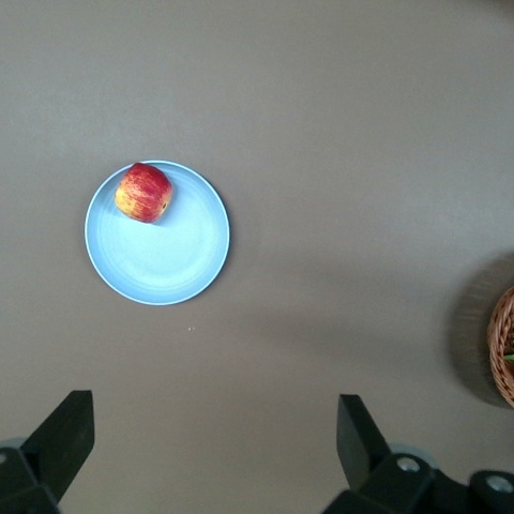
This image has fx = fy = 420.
If you stood in front of the camera looking at it, would the apple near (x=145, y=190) be on your left?
=> No
Would the blue plate near (x=161, y=262) sit on the right once the photo is rotated through 180 degrees?
=> Yes
After a quarter turn to the left, which edge would the apple be closer to, the top or bottom?
=> Bottom
